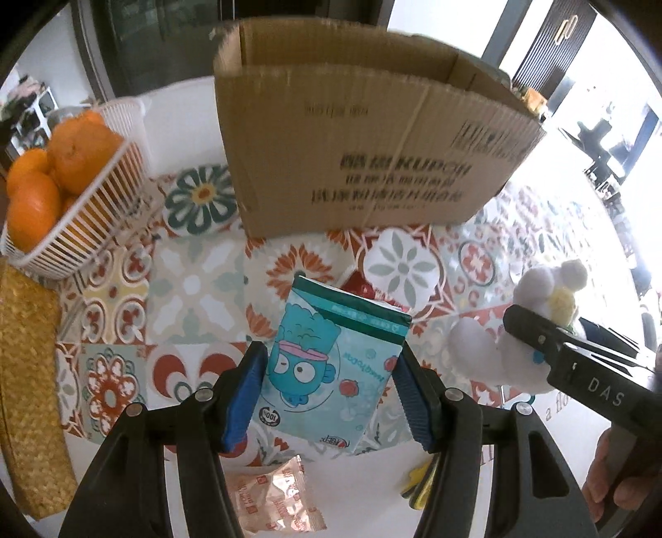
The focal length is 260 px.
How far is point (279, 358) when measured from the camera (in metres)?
0.100

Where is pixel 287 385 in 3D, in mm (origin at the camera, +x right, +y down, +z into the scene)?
(-17, 43, 98)

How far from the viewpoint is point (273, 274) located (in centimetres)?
20.6

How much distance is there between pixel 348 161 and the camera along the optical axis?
5.54 inches

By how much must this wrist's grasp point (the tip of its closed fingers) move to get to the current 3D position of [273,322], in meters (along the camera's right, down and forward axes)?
(-0.042, -0.003, 0.061)

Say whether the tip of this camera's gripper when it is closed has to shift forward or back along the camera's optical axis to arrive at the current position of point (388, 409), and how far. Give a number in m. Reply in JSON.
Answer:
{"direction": "forward", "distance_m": 0.046}

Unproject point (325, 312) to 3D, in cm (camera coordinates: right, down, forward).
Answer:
(-0.1, 1.2, 9.9)

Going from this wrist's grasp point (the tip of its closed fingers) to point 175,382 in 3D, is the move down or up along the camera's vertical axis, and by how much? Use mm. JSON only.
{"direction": "down", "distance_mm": 45}

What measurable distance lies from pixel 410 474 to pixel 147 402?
0.221 meters

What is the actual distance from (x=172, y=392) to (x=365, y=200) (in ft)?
0.698

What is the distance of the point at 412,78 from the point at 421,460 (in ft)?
0.846

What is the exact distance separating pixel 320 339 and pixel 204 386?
12.7cm

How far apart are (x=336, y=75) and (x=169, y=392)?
0.232m

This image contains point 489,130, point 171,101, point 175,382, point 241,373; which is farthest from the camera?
point 171,101

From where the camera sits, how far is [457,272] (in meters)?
0.229

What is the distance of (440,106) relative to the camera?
10.3cm

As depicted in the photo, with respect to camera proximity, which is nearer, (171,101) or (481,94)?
(481,94)

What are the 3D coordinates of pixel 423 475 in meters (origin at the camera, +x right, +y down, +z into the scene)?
(0.076, 0.154, 0.149)

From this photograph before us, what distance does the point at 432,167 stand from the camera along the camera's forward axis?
15.4 centimetres

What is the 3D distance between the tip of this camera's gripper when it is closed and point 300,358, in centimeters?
3.4

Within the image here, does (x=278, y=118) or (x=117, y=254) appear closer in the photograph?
(x=278, y=118)

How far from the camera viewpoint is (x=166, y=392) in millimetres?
158

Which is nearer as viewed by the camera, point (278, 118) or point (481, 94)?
point (278, 118)

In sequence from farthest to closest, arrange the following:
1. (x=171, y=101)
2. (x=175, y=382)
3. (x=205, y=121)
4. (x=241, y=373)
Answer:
1. (x=171, y=101)
2. (x=205, y=121)
3. (x=175, y=382)
4. (x=241, y=373)

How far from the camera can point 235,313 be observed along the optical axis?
0.623 ft

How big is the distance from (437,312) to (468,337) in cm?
6.8

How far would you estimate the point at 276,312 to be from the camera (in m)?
0.195
